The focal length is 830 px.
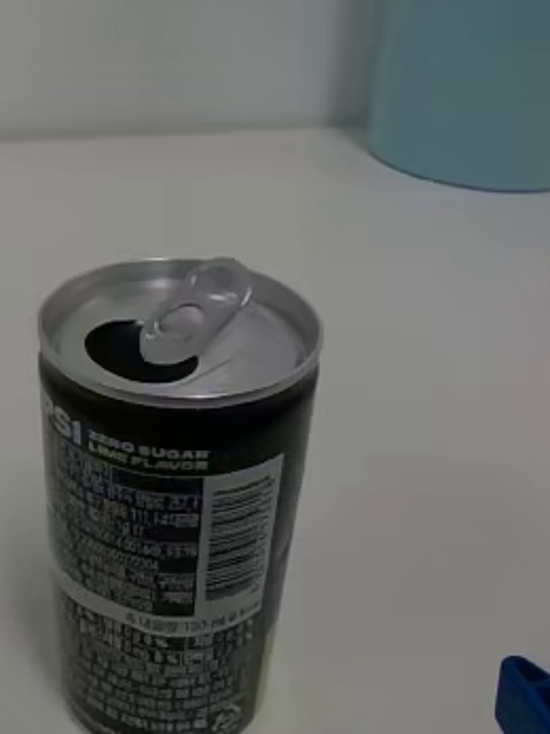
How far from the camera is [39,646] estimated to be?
211 mm

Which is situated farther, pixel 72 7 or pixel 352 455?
pixel 72 7

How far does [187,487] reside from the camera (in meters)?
0.143

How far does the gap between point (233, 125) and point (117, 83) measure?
9.0cm

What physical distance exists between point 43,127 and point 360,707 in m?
0.480

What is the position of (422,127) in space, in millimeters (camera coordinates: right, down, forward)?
(91, -149, 554)

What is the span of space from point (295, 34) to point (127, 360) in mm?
508

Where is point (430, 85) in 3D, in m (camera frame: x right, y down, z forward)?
(0.094, -0.171, 0.540)

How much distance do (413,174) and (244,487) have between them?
1.496ft

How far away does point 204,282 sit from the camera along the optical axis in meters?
0.169

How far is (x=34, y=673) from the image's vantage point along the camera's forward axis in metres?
0.203

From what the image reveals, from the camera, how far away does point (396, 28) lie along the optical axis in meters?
0.551

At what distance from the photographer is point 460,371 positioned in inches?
14.06

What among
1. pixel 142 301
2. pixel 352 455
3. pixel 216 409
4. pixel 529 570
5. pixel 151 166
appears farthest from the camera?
pixel 151 166

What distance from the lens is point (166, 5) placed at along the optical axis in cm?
56.4

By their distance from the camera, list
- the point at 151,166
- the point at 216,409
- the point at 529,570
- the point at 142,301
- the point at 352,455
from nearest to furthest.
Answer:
the point at 216,409, the point at 142,301, the point at 529,570, the point at 352,455, the point at 151,166

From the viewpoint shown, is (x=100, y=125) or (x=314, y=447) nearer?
(x=314, y=447)

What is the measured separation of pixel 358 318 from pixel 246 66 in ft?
0.951

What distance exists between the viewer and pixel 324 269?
0.431 meters

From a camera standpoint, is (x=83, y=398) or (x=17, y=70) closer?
(x=83, y=398)

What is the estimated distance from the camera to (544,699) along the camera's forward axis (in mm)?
128

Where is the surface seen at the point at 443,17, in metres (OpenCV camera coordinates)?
(0.097, -0.203, 0.521)

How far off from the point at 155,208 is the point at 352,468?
0.812 feet
